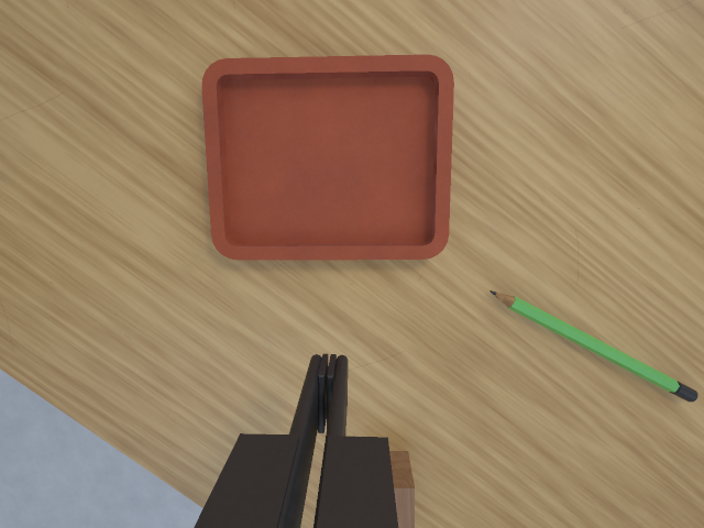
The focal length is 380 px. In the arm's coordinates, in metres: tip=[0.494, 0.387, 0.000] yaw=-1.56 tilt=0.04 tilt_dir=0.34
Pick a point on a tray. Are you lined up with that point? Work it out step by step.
Tray: at (329, 156)
Spot straight below the gripper: (340, 323)
Gap right in the image ≈ -0.006 m
Gap up in the image ≈ 0.089 m
Image right, in the arm's axes = (cos(yaw), sin(yaw)) = (cos(-1.56), sin(-1.56)) = (0.011, -1.000)
Image up, in the arm's axes = (-sin(yaw), cos(yaw)) = (1.000, 0.011)
Move = gap right × image right + gap up × image up = -0.006 × (0.011, -1.000) + 0.089 × (1.000, 0.011) = (0.089, 0.007) m
Goal = tip + move = (0.494, 0.387) + (0.089, 0.007) = (0.583, 0.394) m
Length of the move = √(0.089² + 0.007²) = 0.089 m
Lined up (within 0.02 m)? 0.089 ≥ 0.02, so no
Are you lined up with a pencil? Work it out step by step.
Pencil: at (597, 347)
Spot straight below the gripper: (340, 323)
Gap right in the image ≈ 0.136 m
Gap up in the image ≈ -0.007 m
Image right, in the arm's axes = (cos(yaw), sin(yaw)) = (cos(-1.56), sin(-1.56)) = (0.011, -1.000)
Image up, in the arm's axes = (-sin(yaw), cos(yaw)) = (1.000, 0.011)
Move = gap right × image right + gap up × image up = 0.136 × (0.011, -1.000) + (-0.007) × (1.000, 0.011) = (-0.006, -0.136) m
Goal = tip + move = (0.494, 0.387) + (-0.006, -0.136) = (0.488, 0.251) m
Length of the move = √((-0.006)² + (-0.136)²) = 0.136 m
Lined up (within 0.02 m)? 0.136 ≥ 0.02, so no
